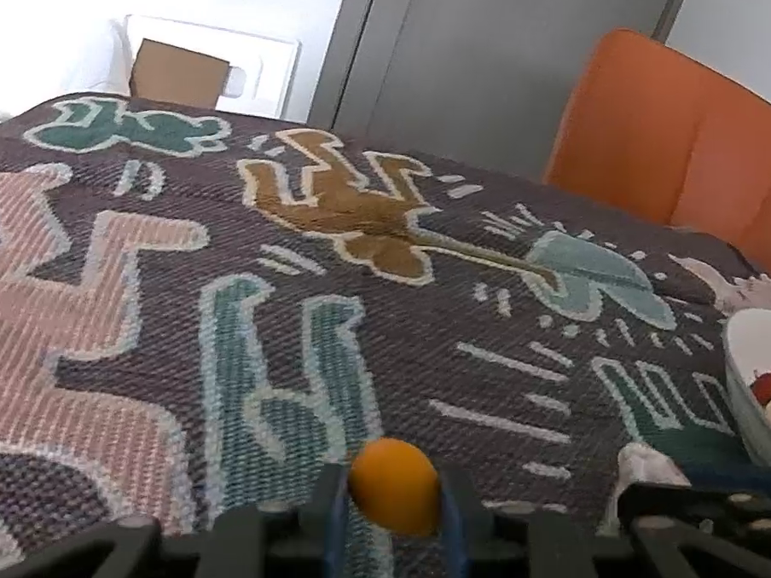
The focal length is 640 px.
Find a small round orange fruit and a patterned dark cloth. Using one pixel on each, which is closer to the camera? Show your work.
Small round orange fruit: pixel (394, 482), depth ≈ 14.2 cm
Patterned dark cloth: pixel (109, 309), depth ≈ 23.7 cm
Depths: 14.2 < 23.7
Closer to the camera: small round orange fruit
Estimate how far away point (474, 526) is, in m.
0.11
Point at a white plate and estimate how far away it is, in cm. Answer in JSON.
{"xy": [758, 339], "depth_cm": 34.7}
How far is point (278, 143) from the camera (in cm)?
40.9
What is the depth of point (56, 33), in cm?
137.0
